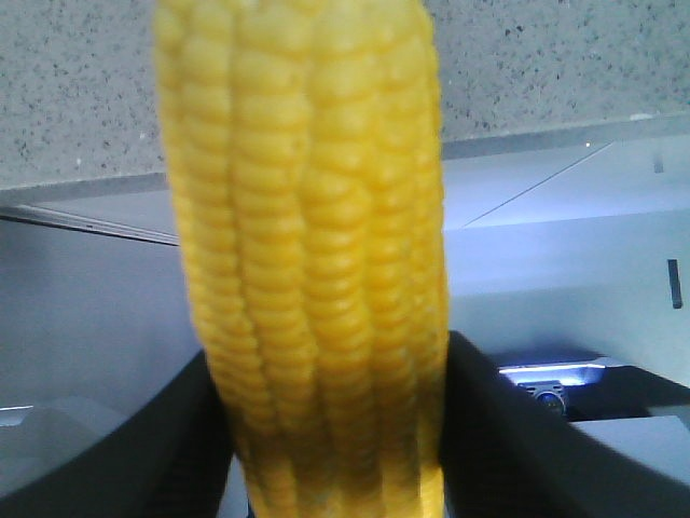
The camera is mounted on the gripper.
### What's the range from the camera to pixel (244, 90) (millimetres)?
70 millimetres

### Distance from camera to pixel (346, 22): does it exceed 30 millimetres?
Yes

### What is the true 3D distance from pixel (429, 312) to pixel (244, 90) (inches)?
1.9 inches

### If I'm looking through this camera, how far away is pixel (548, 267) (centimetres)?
105.7 centimetres

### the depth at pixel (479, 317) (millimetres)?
1073 millimetres

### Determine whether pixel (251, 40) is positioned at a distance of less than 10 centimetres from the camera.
Yes

